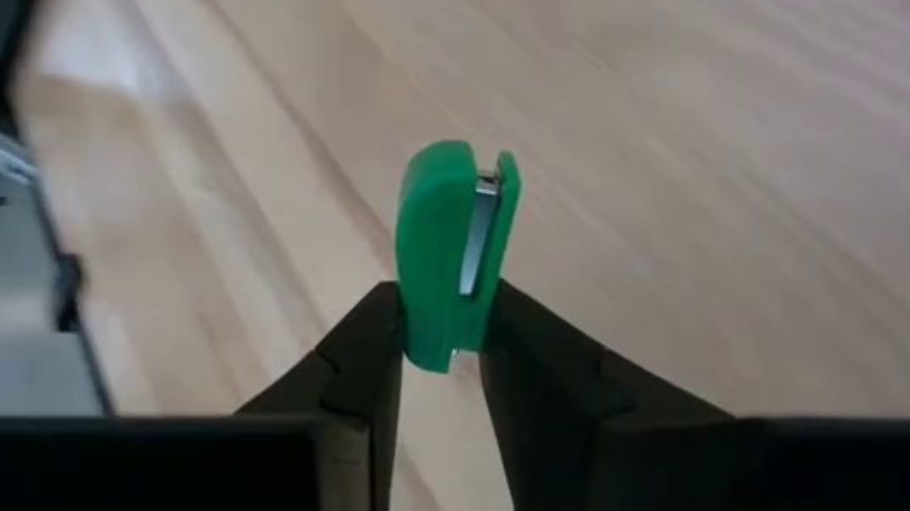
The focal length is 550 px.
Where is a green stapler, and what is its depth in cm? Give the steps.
Location: (449, 253)
Edge pixels: (394, 244), (500, 269)
Size in the image = sqrt((500 - 394)^2 + (269 - 244)^2) = 109 px
True size ≈ 1.8 cm
Distance from the camera = focal length * true size / size in the image = 550 * 1.8 / 109 = 9.1 cm
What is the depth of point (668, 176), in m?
0.151
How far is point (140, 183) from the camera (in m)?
0.336
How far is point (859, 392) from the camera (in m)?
0.123
